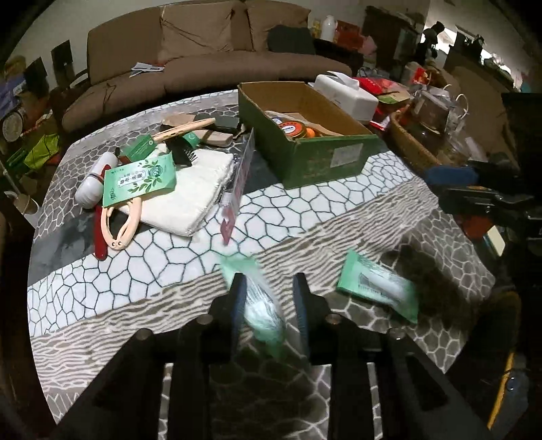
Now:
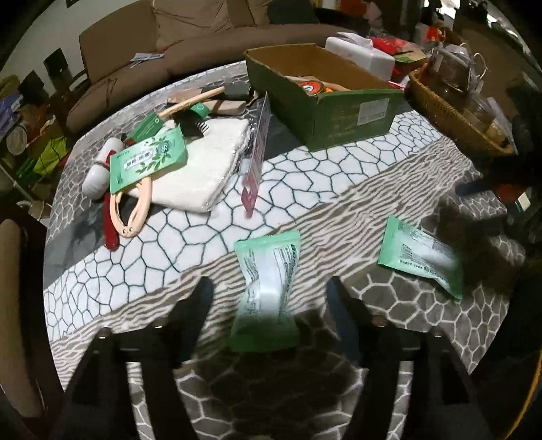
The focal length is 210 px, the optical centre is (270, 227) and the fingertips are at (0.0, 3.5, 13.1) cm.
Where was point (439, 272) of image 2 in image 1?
[395, 299]
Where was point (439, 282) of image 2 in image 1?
[395, 308]
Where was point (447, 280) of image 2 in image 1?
[402, 307]
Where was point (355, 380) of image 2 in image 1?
[313, 391]
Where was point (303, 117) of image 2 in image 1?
[282, 158]
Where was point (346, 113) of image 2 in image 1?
[321, 157]
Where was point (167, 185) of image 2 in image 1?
[155, 208]
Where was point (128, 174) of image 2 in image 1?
[120, 191]
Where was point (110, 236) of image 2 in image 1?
[99, 247]
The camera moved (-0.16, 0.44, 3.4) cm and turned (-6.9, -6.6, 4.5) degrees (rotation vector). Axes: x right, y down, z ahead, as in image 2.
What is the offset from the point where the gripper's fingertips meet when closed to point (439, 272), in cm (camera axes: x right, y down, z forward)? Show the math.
Match in image 1: (395, 299)
Lens distortion: too large to triangulate
Depth ≈ 17.5 cm
Right of the camera ≈ 18.9 cm
Down from the camera ≈ 5.1 cm
From the fingertips = (right, down, depth) - fingertips = (18.9, 5.1, 17.5) - (0.0, 3.5, 13.1) = (18.9, 1.6, 4.4) cm
If I closed now, would that point be between the fingertips? no
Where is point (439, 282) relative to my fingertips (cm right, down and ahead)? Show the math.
Match in image 1: (395, 308)
Lens distortion: too large to triangulate
Depth ≈ 17.1 cm
Right of the camera ≈ 18.8 cm
Down from the camera ≈ 6.2 cm
From the fingertips = (right, down, depth) - fingertips = (18.8, 6.2, 17.1) - (0.0, 3.5, 13.1) = (18.8, 2.7, 4.0) cm
If I closed now, would that point be between the fingertips? no
